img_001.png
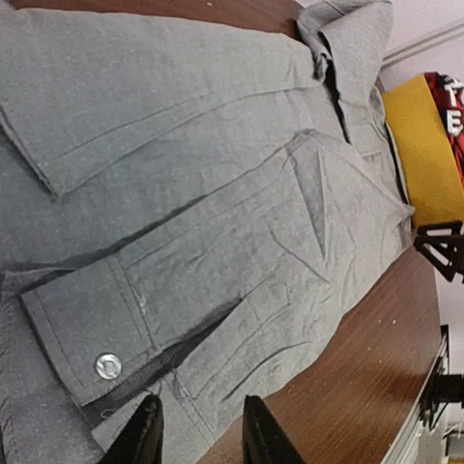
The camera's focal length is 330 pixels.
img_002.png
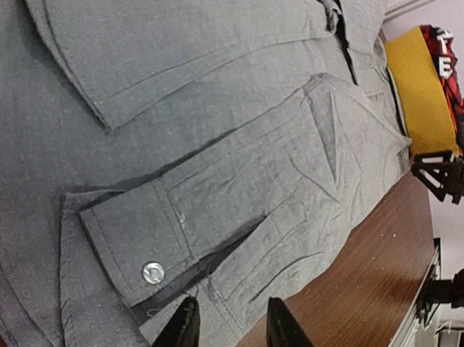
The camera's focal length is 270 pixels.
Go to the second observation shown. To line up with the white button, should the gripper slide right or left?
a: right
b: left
b
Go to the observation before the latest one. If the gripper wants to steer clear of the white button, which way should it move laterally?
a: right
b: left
a
